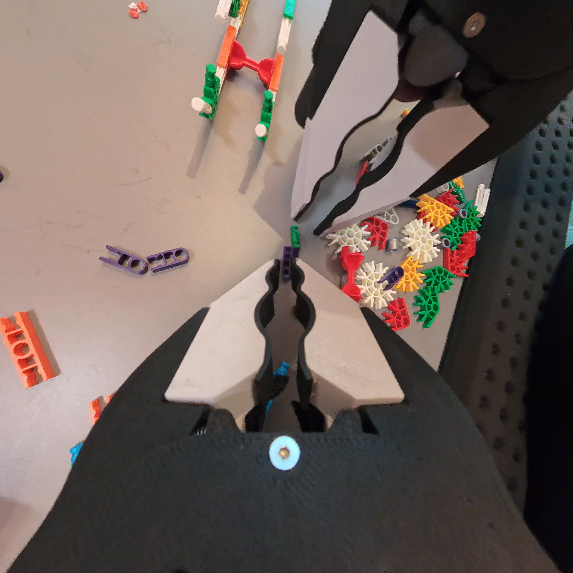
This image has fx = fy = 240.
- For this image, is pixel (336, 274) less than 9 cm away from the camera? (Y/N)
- N
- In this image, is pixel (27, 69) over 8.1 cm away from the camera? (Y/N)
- Y
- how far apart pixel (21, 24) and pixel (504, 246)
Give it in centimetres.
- Close to 38.8 cm.
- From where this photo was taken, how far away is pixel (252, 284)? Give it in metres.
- Close to 0.109 m.
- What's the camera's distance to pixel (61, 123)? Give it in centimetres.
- Somewhere near 14.4 cm.
